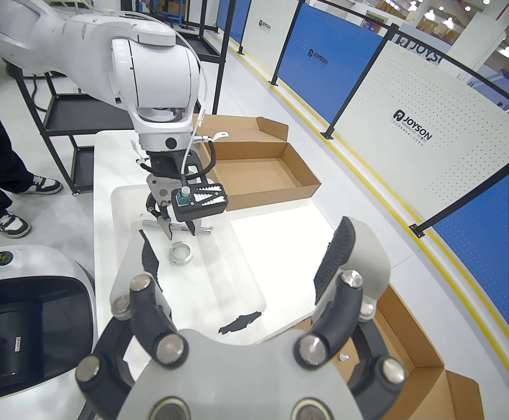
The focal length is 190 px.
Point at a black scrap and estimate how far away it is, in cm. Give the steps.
Location: (240, 321)
Edge pixels: (222, 334), (258, 311)
Size in pixels = sqrt((258 - 222)^2 + (334 - 311)^2) = 43 px
True size: about 6.2 cm
Depth = focal length * true size / size in pixels = 190 * 6.2 / 43 = 27.4 cm
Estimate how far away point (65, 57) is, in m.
0.232
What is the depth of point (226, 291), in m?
0.383
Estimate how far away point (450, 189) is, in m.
1.532
